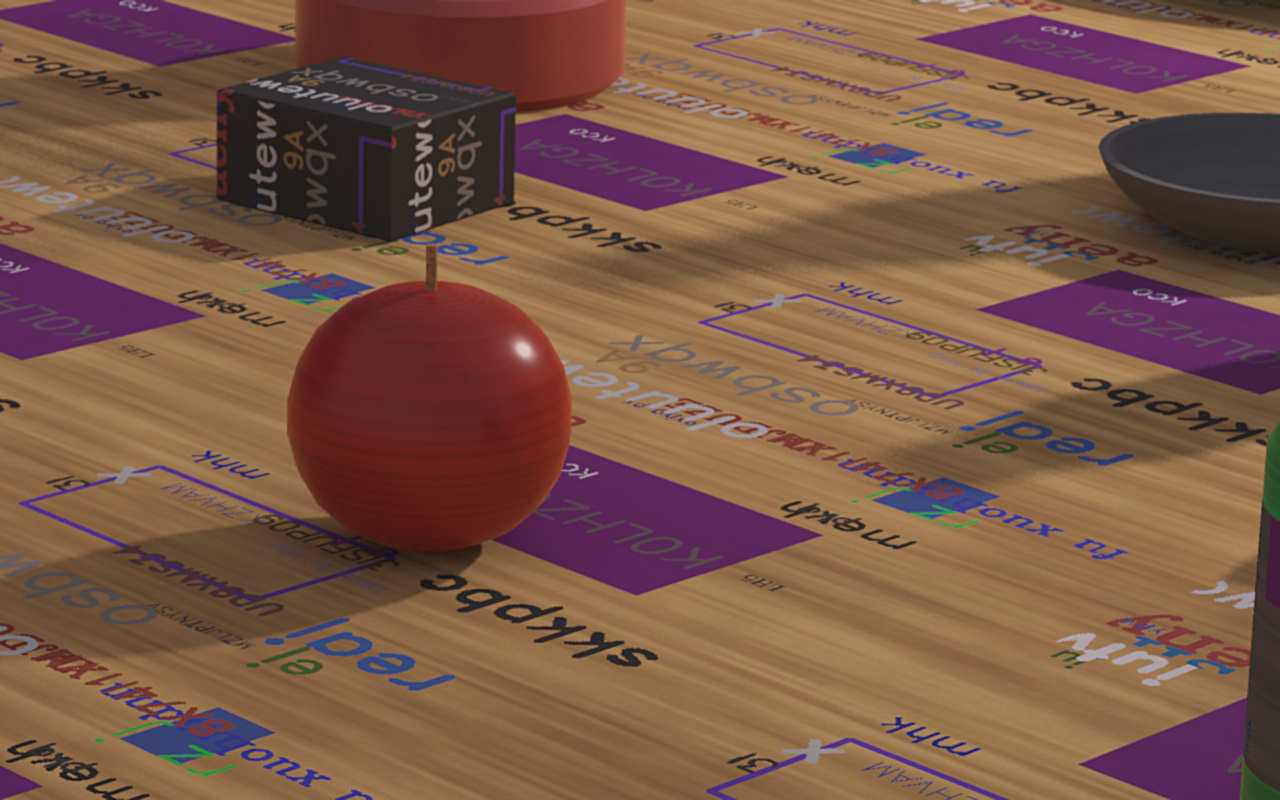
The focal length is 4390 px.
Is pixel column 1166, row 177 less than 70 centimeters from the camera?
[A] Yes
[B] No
B
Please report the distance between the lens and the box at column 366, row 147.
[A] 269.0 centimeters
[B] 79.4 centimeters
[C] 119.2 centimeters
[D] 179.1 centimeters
C
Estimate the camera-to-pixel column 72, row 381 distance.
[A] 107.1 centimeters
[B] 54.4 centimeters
A
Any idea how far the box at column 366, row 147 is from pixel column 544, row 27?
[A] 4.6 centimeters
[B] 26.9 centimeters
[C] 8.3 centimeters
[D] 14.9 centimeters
D
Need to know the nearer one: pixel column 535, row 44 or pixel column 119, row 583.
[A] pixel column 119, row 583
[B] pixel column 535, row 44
A
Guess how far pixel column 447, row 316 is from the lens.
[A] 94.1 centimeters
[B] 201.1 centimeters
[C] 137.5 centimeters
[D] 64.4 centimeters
A
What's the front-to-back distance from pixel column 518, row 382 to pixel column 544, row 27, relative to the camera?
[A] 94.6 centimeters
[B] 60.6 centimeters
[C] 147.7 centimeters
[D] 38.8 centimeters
D
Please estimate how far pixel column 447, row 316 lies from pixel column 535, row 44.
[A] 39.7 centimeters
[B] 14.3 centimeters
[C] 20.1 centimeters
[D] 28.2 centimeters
A
